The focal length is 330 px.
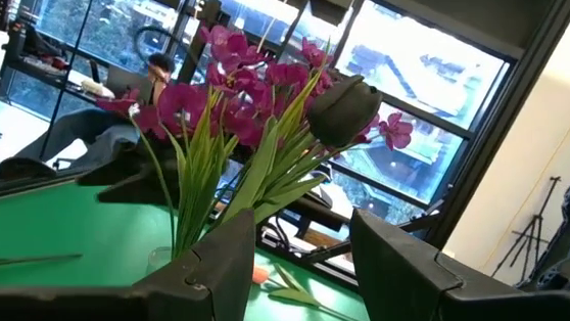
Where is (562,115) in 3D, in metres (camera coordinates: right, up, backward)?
(2.725, 0.446, -3.331)

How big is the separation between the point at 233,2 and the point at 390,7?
161.7cm

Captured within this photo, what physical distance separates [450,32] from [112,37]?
350.3cm

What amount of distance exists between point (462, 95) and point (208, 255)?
401.9cm

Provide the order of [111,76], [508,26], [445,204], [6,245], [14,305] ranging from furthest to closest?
[508,26], [111,76], [445,204], [6,245], [14,305]

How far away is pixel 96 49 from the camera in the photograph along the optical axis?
3.457 m

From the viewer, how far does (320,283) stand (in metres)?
0.702

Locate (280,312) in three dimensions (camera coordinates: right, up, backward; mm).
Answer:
(-8, -249, -537)

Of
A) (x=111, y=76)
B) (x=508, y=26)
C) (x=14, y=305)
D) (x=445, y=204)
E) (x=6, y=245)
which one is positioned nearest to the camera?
(x=14, y=305)

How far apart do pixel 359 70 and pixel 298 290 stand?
3265 mm

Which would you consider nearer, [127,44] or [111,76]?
[111,76]

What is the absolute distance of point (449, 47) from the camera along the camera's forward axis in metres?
3.488

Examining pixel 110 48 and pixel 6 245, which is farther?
pixel 110 48

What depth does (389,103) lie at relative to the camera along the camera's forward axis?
3.596m

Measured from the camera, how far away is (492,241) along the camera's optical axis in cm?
352.2

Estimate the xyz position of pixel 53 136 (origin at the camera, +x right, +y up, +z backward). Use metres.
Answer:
(-1.684, 0.175, -2.330)

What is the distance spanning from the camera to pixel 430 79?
3.537 meters

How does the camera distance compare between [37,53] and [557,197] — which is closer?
[37,53]

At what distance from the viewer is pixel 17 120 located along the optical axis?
3.264m

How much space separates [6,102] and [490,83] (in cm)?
515.8

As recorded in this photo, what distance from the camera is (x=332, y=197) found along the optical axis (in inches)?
50.05

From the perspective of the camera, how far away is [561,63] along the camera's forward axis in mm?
3271

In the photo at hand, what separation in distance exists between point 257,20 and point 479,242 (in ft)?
10.821
